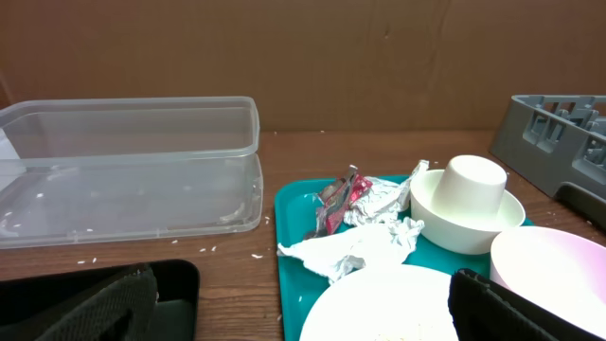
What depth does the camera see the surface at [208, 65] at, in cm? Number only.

54.2

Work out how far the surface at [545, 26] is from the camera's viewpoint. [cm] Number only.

56.8

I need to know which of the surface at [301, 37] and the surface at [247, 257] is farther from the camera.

surface at [301, 37]

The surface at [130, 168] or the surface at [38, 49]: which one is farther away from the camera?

surface at [38, 49]

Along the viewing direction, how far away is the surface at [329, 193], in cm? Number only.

33.1

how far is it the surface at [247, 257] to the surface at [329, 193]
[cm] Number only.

10.9

